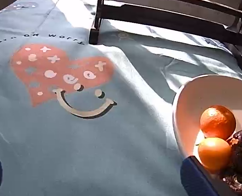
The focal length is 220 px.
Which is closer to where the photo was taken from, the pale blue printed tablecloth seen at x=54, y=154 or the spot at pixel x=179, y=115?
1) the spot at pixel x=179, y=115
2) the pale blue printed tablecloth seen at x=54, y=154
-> 2
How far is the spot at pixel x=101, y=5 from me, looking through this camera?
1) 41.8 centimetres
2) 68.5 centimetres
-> 1
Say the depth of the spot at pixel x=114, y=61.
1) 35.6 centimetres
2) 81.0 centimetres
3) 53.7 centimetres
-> 1
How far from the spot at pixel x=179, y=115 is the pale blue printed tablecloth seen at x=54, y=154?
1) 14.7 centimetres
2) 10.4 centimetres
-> 1
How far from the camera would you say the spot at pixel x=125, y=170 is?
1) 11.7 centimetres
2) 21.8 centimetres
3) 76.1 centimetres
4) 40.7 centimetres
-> 2
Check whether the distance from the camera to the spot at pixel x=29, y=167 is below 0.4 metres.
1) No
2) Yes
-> 2
